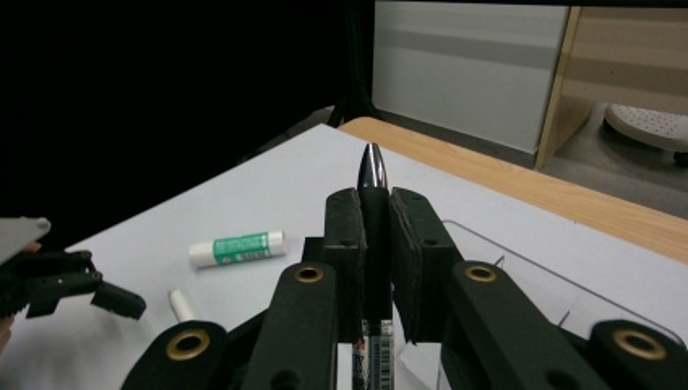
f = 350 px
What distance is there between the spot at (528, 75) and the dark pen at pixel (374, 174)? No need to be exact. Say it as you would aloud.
one hundred forty-five centimetres
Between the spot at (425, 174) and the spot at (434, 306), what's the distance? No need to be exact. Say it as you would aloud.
thirty-nine centimetres
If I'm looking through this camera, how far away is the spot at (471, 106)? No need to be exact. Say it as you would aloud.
one hundred fifty-one centimetres
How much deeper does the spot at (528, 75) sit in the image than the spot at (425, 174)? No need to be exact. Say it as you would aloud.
eighty-four centimetres
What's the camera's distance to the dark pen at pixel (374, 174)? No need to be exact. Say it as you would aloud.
ten centimetres
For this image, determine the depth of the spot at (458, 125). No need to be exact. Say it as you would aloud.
one hundred fifty-nine centimetres
